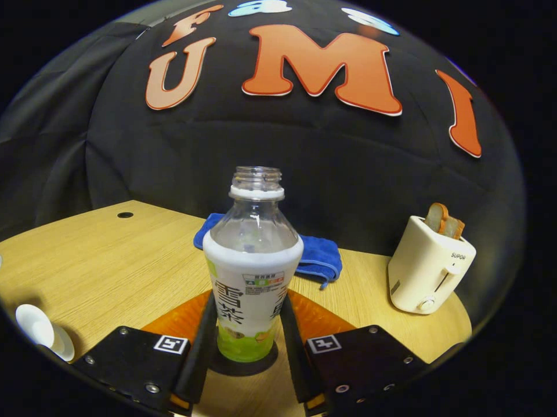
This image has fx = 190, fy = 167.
Along the camera's viewing axis, the folded blue cloth at (315, 255) is 0.34 m out.
Measured from the camera, point (378, 129) is 0.30 m away.
Point (362, 121) lies at roughly 0.31 m from the camera.
When point (272, 180) and point (148, 256) are compared by camera distance, the farther is point (148, 256).
Looking through the camera, point (257, 351) is about 0.12 m away.
